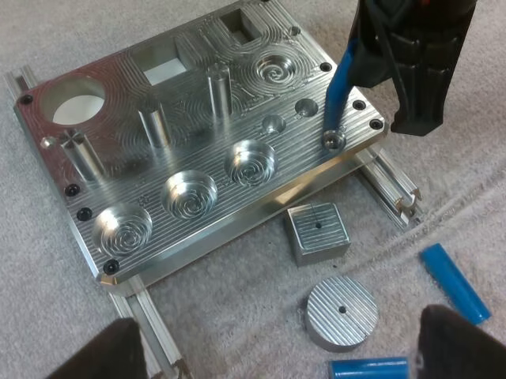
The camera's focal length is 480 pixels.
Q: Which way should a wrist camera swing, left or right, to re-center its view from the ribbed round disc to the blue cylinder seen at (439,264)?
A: right
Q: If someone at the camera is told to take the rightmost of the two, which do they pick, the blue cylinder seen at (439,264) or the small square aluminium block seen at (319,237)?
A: the blue cylinder
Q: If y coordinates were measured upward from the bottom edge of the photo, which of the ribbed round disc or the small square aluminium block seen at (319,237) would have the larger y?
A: the small square aluminium block
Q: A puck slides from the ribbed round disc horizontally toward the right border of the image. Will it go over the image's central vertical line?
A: no
